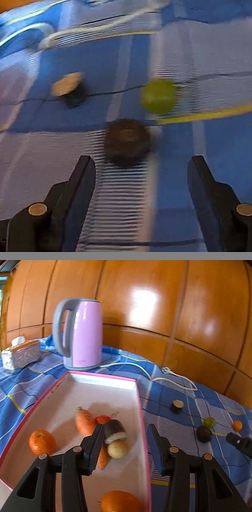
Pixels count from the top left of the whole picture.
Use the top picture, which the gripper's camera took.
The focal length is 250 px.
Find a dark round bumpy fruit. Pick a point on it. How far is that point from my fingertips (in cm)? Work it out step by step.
Where the fingertips would meet: pixel (142, 163), depth ≈ 12.9 cm
Dark round bumpy fruit: pixel (127, 141), depth ≈ 18.7 cm
Ahead = object depth − fingertip depth = 18.7 − 12.9 = 5.8 cm
Right of the fingertips ≈ -1.2 cm
Down from the fingertips ≈ -0.1 cm
Total distance = √(ahead² + right² + down²) = √(5.8² + (-1.2)² + (-0.1)²) = 5.9 cm
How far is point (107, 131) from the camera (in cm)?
19.7
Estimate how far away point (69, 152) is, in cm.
21.6
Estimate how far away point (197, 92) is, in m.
0.233
